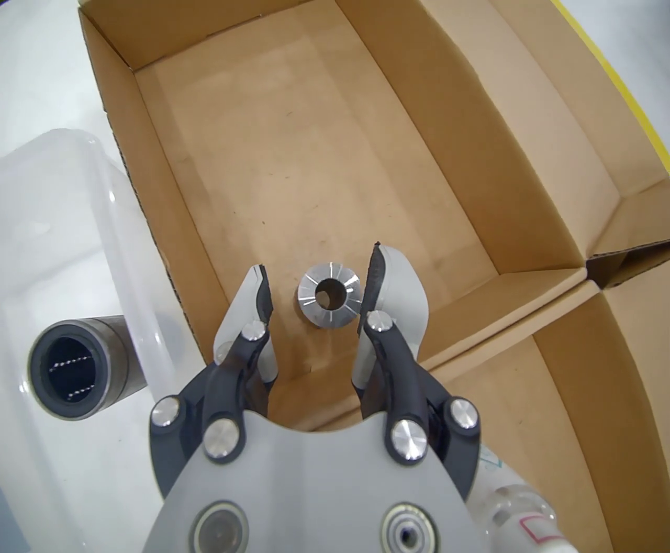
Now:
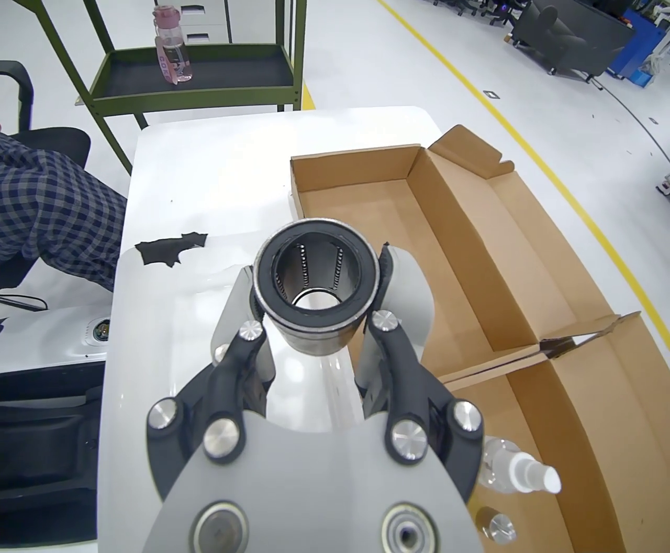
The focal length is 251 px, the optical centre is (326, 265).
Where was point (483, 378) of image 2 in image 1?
[485, 355]
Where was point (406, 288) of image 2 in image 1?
moved
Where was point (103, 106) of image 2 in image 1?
out of view
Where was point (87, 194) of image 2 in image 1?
out of view
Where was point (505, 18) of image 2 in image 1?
out of view
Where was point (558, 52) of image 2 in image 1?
out of view
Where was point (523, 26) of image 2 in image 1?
out of view
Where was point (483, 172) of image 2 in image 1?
out of view
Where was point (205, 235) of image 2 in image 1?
out of view
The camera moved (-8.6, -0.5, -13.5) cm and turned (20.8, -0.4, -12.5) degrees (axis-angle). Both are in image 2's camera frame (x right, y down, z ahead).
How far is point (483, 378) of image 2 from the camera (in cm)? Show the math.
Same point in image 1: (485, 355)
Lens distortion: too large to triangulate
Estimated depth: about 23.0 cm
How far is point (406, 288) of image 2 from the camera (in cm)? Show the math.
Same point in image 1: it moved, so can't triangulate
Estimated depth: about 9.9 cm
